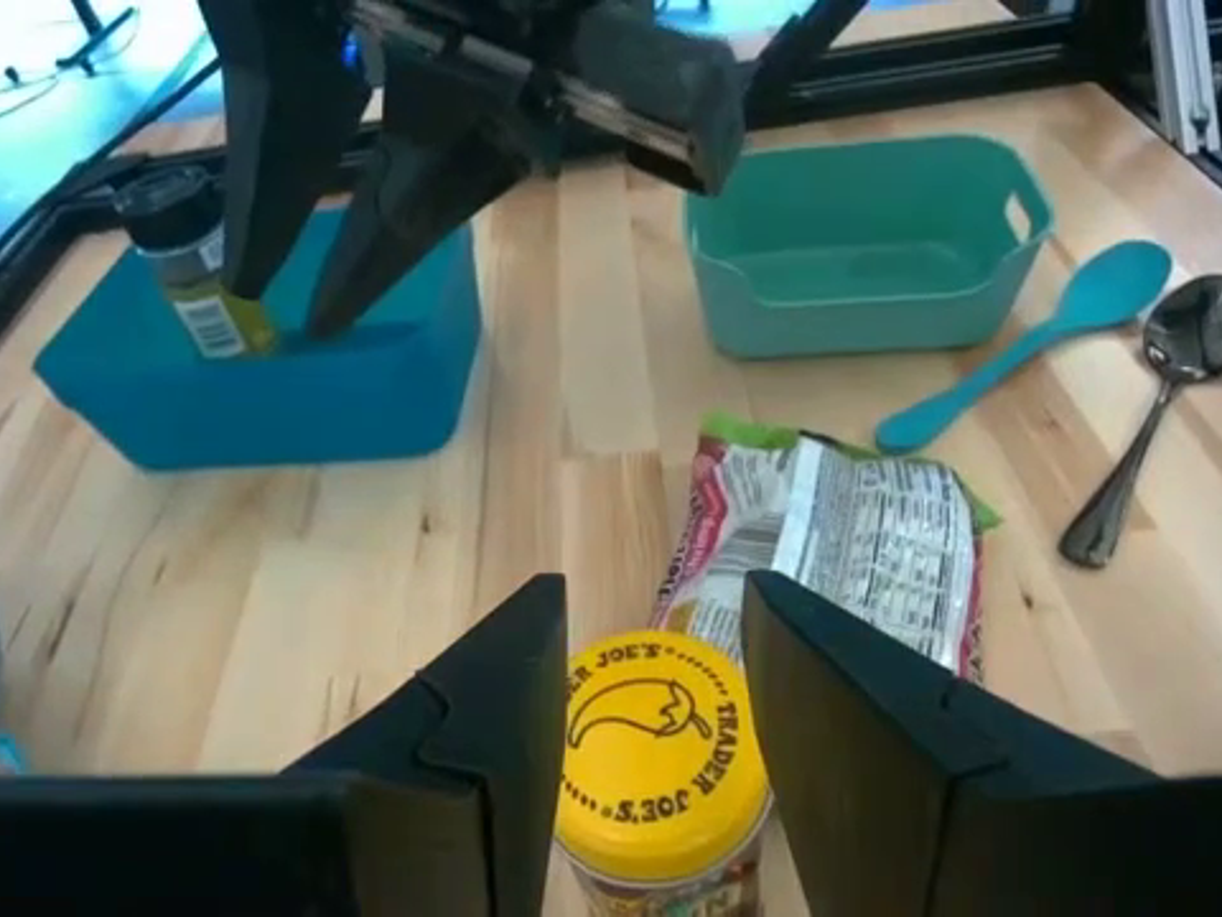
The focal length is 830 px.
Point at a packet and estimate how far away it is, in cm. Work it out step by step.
Pixel: (831, 513)
Opposite edges: (686, 529), (976, 585)
Span in the image = sqrt((976 - 686)^2 + (585 - 529)^2) = 295 px
Real span: about 9.9 cm
Distance from the camera = focal length * real span / span in the image = 830 * 9.9 / 295 = 27.9 cm
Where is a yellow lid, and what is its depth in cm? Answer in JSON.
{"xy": [663, 801], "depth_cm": 14.8}
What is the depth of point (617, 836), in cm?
14.6
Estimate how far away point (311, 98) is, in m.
0.22
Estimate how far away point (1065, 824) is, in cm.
4.7
